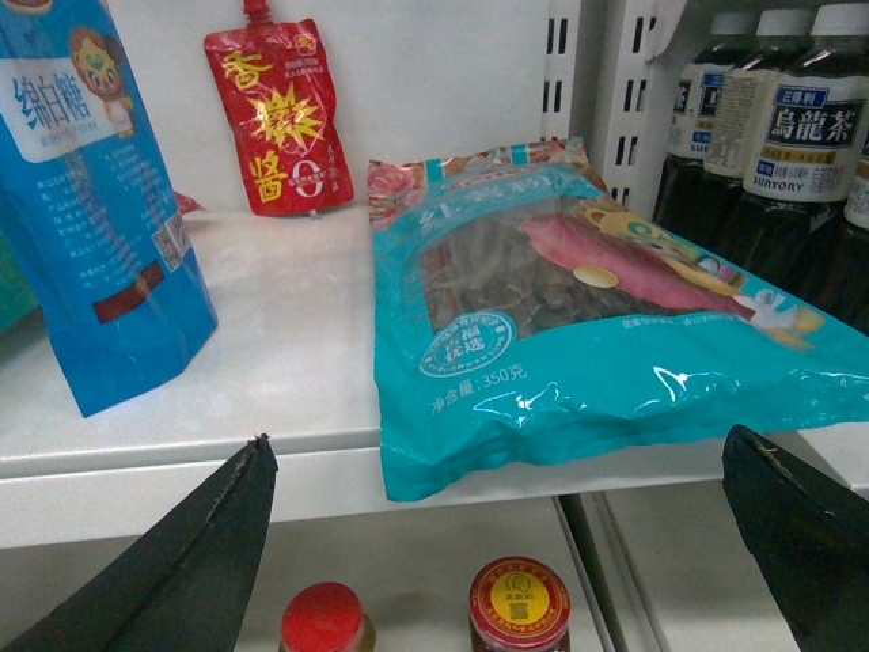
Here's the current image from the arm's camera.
### Along the approach axis only, how far from the fingertips to the red sauce pouch seen at (269, 68)?
41.9 centimeters

### Along the approach axis only, how far from the fingertips to the teal snack bag seen at (91, 224)?
13.7 centimeters

### In the gripper's frame of reference, is the red sauce pouch seen at (269, 68) up or down from the jaws' axis, and how much?
3.7 centimeters up

### The red sauce pouch seen at (269, 68) is on the left or the right of the end effector?
Left

### The teal snack bag seen at (91, 224), left or right of the fingertips, and how much?
15.0 centimeters to the left

